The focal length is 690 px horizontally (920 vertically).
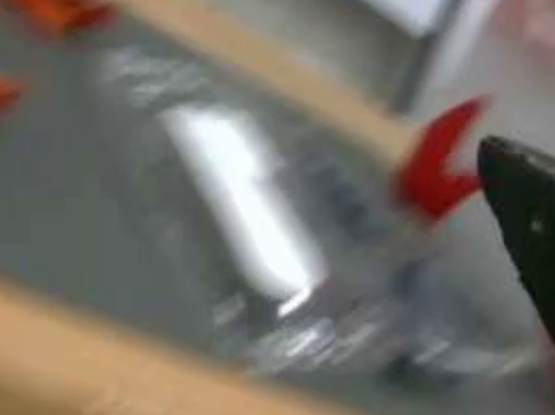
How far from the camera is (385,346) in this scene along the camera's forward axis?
40.0 centimetres

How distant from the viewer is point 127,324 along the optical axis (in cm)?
25.4

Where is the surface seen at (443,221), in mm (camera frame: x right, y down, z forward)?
(127, 7, 590)

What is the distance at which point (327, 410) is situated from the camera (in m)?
0.309

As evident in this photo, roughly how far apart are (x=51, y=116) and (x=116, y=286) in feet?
0.373

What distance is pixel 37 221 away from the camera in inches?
10.52

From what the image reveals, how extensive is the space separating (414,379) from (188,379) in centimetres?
18.0

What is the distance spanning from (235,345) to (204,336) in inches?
0.70

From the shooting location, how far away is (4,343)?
204mm

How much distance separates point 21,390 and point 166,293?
10.1 centimetres

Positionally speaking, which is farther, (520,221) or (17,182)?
(17,182)

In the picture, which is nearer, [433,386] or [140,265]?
[140,265]

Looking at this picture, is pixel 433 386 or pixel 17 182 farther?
pixel 433 386

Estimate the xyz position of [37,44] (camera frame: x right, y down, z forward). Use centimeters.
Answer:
(-15.0, -7.6, 40.8)

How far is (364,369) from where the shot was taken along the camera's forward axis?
365mm

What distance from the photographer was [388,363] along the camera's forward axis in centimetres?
39.1

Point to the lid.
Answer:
[245, 197]

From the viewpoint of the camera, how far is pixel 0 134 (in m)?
0.297
